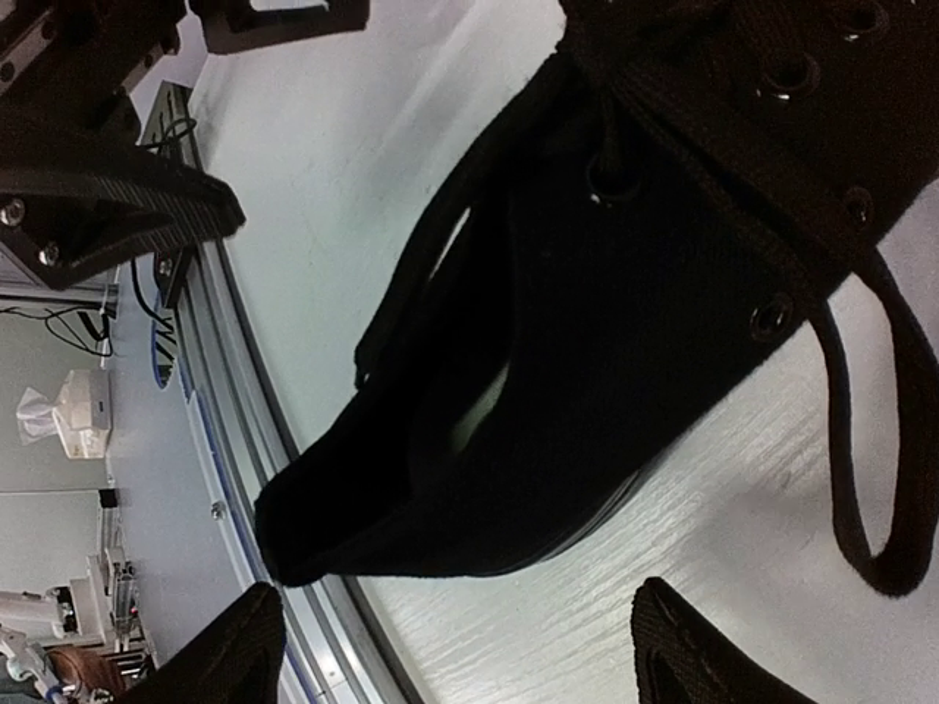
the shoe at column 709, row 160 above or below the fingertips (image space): above
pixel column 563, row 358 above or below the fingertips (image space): above
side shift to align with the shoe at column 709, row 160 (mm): right by 31
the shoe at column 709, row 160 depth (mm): 59
